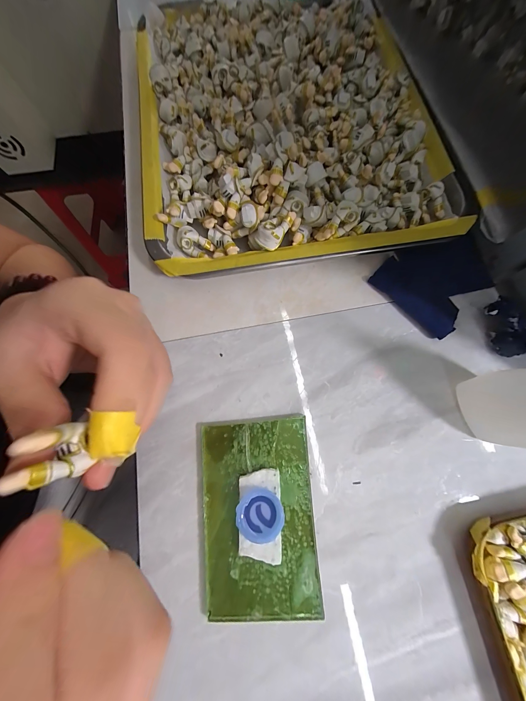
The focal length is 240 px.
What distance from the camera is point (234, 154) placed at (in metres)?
0.194

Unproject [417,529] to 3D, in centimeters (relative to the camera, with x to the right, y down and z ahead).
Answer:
(9.5, 10.9, 15.0)

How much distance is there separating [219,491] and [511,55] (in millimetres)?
463

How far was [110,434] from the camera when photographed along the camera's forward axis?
87mm

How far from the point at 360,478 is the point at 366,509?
17 mm

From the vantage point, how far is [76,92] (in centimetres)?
40.8

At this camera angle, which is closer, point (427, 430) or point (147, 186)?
point (427, 430)

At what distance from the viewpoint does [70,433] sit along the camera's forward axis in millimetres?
88

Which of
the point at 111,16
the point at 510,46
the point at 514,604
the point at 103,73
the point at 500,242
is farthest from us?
the point at 103,73

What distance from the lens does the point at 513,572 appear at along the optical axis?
13.3 cm

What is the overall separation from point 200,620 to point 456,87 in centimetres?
51.9

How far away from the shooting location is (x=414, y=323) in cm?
18.2

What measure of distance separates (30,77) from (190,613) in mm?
736

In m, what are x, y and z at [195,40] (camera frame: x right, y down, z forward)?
(-0.070, -0.322, 0.235)

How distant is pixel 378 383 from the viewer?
17.2 cm

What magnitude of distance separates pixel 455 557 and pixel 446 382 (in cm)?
10.4

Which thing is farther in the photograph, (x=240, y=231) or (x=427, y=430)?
(x=240, y=231)

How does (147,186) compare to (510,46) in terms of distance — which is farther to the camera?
(510,46)

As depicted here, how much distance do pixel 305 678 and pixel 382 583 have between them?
6.1cm

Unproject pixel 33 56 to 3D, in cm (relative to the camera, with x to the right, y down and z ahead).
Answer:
(-36.6, -47.2, 36.6)

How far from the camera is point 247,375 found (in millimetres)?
174

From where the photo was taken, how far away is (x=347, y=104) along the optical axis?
205 mm

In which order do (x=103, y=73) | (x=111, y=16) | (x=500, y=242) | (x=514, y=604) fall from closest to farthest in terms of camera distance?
(x=514, y=604), (x=500, y=242), (x=111, y=16), (x=103, y=73)
